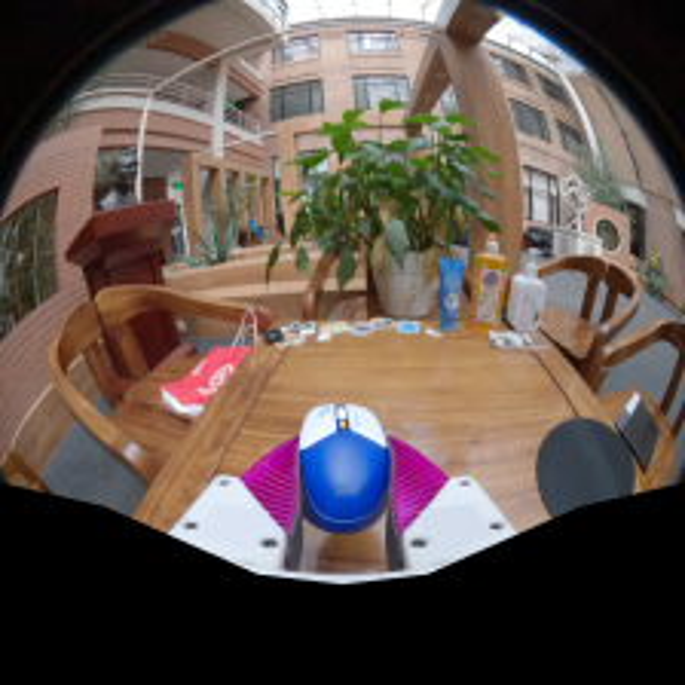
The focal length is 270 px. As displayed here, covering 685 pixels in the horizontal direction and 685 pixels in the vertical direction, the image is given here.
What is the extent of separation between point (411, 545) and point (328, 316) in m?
1.46

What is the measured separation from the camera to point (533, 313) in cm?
50.7

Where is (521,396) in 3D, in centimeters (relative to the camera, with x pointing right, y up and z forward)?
(28.5, -8.7, 35.1)

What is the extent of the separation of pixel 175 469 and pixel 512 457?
425mm

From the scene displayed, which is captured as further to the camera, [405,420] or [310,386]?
[310,386]

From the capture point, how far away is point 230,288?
189.3cm

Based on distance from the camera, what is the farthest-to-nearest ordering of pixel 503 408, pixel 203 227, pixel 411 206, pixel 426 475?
pixel 203 227 → pixel 411 206 → pixel 503 408 → pixel 426 475

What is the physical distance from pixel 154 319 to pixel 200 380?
1.02 metres

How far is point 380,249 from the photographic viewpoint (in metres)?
0.90

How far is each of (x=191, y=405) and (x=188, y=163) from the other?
18.570ft

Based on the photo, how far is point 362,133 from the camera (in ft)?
13.69

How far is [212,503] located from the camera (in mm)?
80

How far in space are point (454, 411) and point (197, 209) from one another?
18.576 ft

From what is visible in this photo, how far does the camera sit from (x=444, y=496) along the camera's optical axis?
8.8 centimetres

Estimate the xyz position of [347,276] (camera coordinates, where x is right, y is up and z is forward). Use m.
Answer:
(0.014, 0.226, 0.915)

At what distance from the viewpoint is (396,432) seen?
1.064 feet

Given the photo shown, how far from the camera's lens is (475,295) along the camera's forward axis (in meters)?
0.54

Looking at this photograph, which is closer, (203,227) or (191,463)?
(191,463)

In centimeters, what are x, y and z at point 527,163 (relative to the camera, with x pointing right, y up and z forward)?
(516.4, 498.2, 469.6)

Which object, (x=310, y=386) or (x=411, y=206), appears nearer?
(x=310, y=386)

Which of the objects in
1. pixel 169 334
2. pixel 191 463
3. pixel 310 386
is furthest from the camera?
pixel 169 334

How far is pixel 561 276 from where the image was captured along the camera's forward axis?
3350 mm

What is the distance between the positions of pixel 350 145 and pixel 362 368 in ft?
2.80
